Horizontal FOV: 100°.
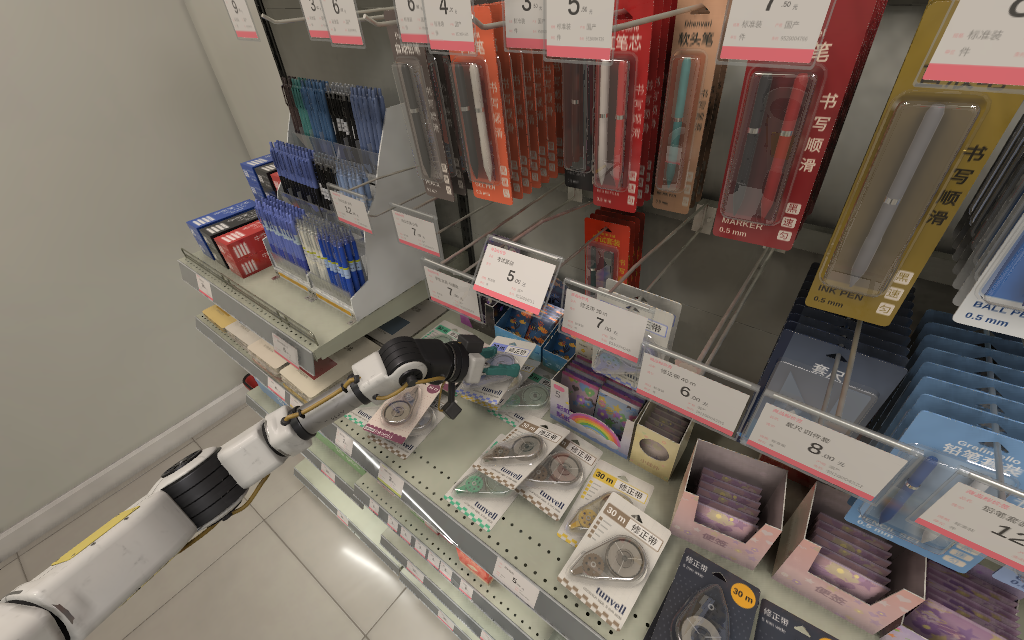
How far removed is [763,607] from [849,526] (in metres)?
0.148

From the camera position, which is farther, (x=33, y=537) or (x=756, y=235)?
(x=33, y=537)

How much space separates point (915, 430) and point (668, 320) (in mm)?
228

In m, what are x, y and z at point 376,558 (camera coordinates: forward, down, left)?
(1.485, 0.819, 0.465)

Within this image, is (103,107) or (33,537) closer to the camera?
(103,107)

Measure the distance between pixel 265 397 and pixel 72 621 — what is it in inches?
39.15

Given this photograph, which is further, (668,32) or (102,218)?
(102,218)

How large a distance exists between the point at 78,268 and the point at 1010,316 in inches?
83.38

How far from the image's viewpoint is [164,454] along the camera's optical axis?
1854 mm

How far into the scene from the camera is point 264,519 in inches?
63.50

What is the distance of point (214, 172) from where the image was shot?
5.397ft

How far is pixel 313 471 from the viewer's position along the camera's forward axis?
1.620 meters

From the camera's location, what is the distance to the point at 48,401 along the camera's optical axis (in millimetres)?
1493

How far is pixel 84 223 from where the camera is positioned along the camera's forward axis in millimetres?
1406

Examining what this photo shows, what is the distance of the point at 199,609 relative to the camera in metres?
1.389

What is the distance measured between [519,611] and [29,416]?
5.889ft

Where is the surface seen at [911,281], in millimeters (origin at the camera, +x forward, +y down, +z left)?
(335, -30, -310)

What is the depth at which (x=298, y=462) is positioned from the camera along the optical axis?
179.6 centimetres

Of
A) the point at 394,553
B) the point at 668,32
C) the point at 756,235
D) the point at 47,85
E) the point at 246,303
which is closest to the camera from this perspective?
the point at 756,235

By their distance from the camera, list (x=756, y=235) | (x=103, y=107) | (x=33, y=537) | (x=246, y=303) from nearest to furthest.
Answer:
1. (x=756, y=235)
2. (x=246, y=303)
3. (x=103, y=107)
4. (x=33, y=537)

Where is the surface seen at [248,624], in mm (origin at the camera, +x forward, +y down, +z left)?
(1350, 951, 823)

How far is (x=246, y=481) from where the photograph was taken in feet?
1.958

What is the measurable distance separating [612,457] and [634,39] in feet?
1.949
